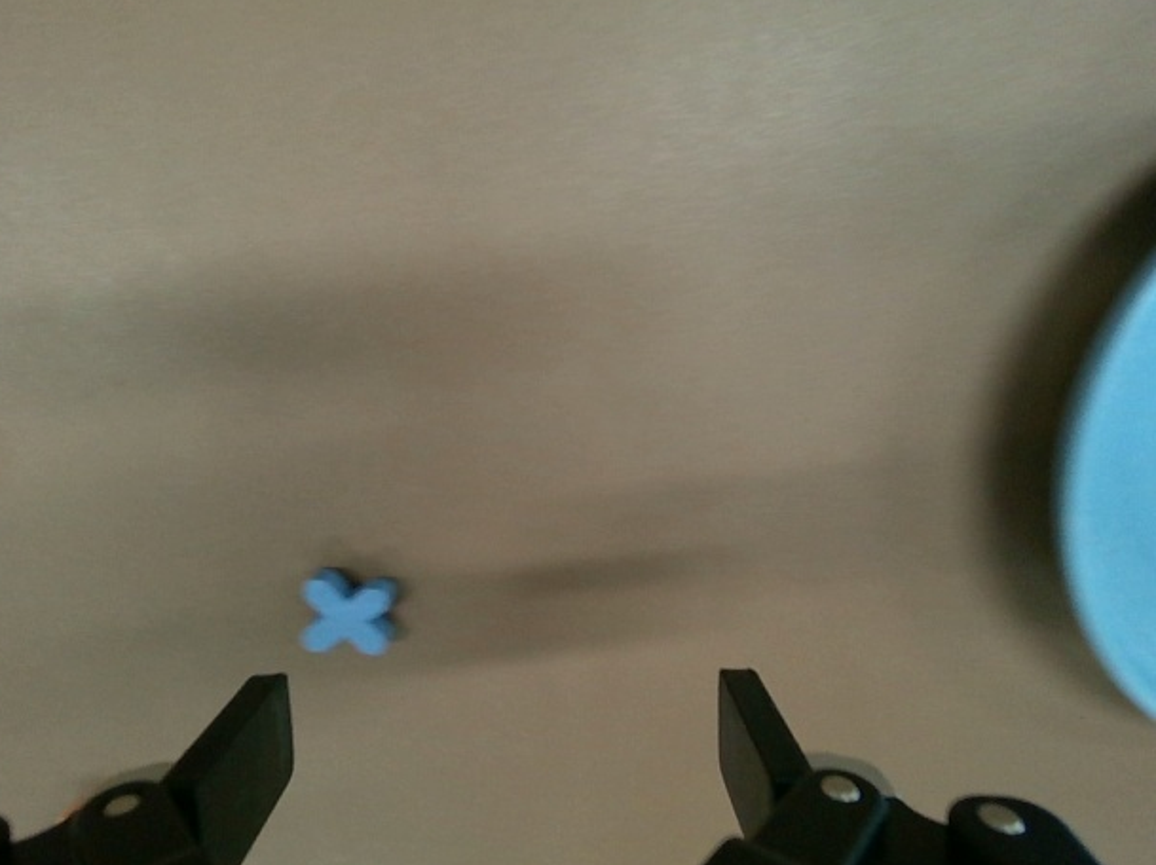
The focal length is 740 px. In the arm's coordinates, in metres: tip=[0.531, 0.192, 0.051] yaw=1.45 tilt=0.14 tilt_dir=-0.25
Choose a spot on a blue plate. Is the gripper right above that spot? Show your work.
Blue plate: pixel (1107, 490)
Spot straight below the gripper: (517, 574)
Offset right in the picture ≈ 0.161 m
Offset up in the picture ≈ 0.030 m
Picture right, in the arm's axes = (cos(yaw), sin(yaw)) = (cos(1.45), sin(1.45)) = (0.121, 0.993)
Picture up, in the arm's axes = (-sin(yaw), cos(yaw)) = (-0.993, 0.121)
Move = offset right * picture right + offset up * picture up = 0.161 * (0.121, 0.993) + 0.030 * (-0.993, 0.121) = (-0.010, 0.164) m
Target = tip + move = (0.531, 0.192) + (-0.010, 0.164) = (0.521, 0.356) m
Distance to move = sqrt((-0.010)^2 + 0.164^2) = 0.164 m
Lined up (within 0.02 m)? 0.164 >= 0.02, so no
